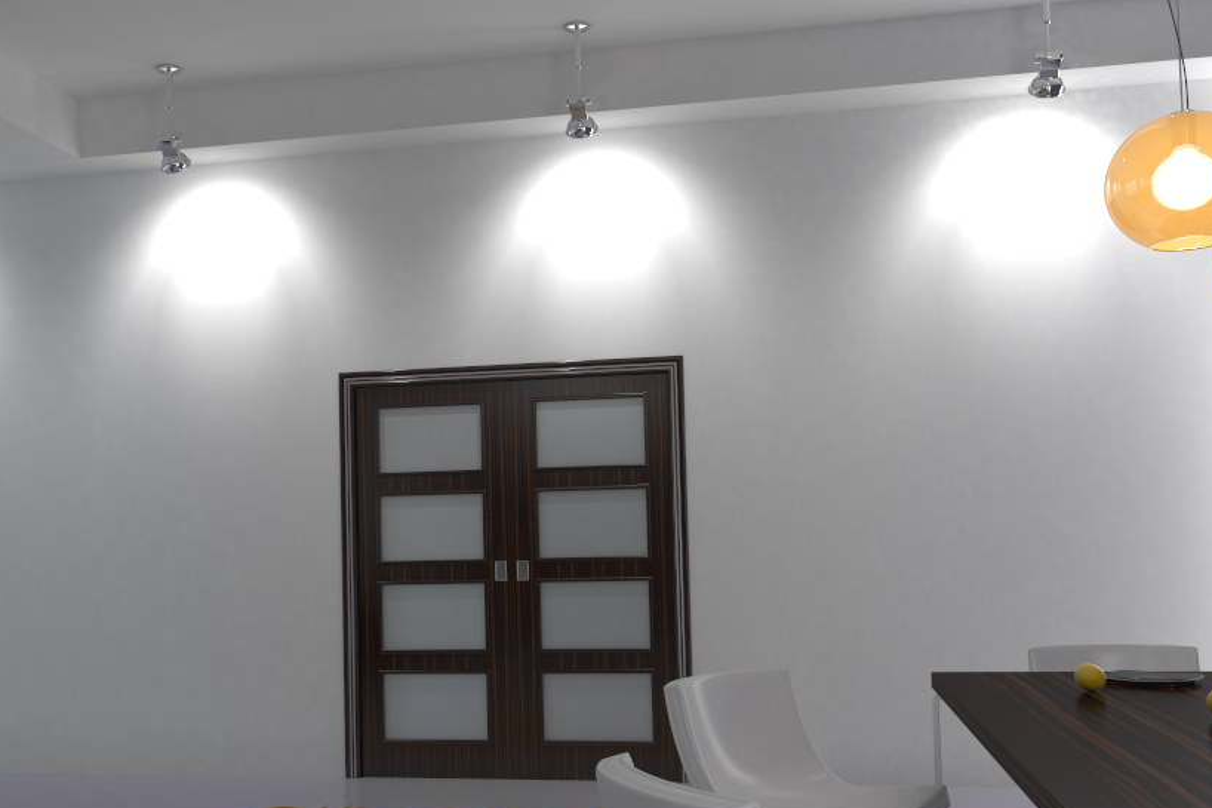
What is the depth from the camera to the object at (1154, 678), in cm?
342.4
